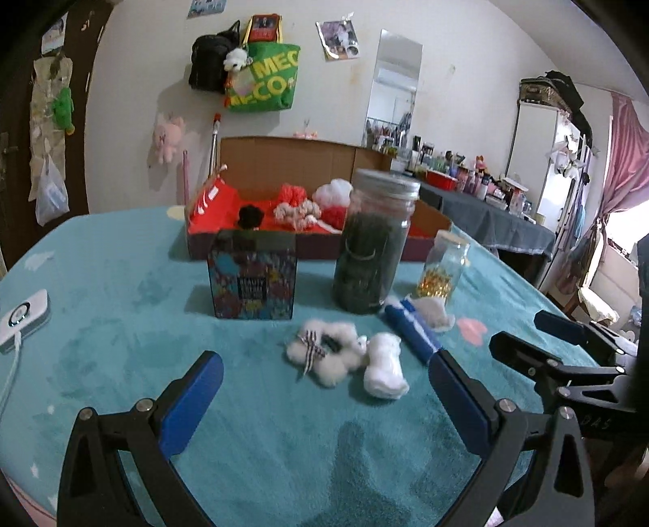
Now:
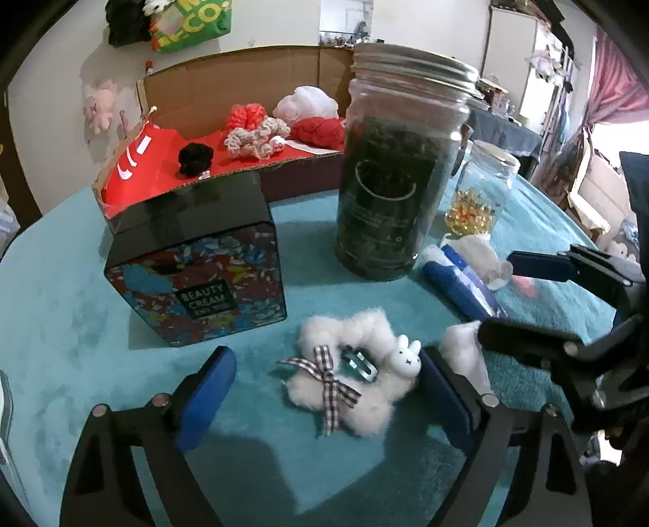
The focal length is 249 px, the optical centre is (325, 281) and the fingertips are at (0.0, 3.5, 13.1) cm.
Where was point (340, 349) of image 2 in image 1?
[322, 335]
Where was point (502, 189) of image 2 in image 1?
[454, 265]
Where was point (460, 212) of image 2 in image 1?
[424, 282]
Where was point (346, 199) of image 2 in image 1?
[340, 258]
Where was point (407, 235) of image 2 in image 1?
[371, 282]
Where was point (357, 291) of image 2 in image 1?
[339, 315]
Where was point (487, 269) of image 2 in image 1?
[435, 318]
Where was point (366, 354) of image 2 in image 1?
[337, 342]
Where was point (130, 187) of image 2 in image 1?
[202, 221]
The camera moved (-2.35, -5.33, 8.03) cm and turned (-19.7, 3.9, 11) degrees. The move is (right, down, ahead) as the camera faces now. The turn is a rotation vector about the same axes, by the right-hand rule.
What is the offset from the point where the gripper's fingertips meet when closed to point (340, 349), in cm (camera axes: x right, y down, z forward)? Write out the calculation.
In image 1: (322, 335)
Lens distortion: small
Corrected for the turn = (322, 335) rotated by (19.7, -3.9, -11) degrees = (307, 250)
Shift in y = 250 - 349 = -99 px
Pixels from centre = 250 - 281 = -31 px
Depth = (focal length * move down - pixels from centre * move ahead) / shift = (249 * (-5.33) - (-31) * 8.03) / (-99) = (-1327.17 - (-248.93)) / (-99) = -1078.24 / (-99) = 10.9 cm
Right of the camera = (x - centre x) * depth / focal length = (340 - 325) * 10.9 / 249 = 0.7 cm
Down from the camera = (y - centre y) * depth / focal length = (349 - 281) * 10.9 / 249 = 3.0 cm
Offset = (right, down, depth) - fingertips = (0.7, 3.0, 10.9) - (0.0, 3.5, 13.1) = (0.7, -0.5, -2.2) cm
Between the fingers? yes
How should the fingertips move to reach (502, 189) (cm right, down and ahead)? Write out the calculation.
In image 1: (454, 265)
Lens distortion: too large to triangulate
Estimated depth: about 13.9 cm
Right of the camera: about 13.0 cm
Down from the camera: about -6.7 cm
Offset = (right, down, depth) - fingertips = (13.0, -6.7, 13.9) - (0.0, 3.5, 13.1) = (13.0, -10.2, 0.8) cm
Between the fingers? no
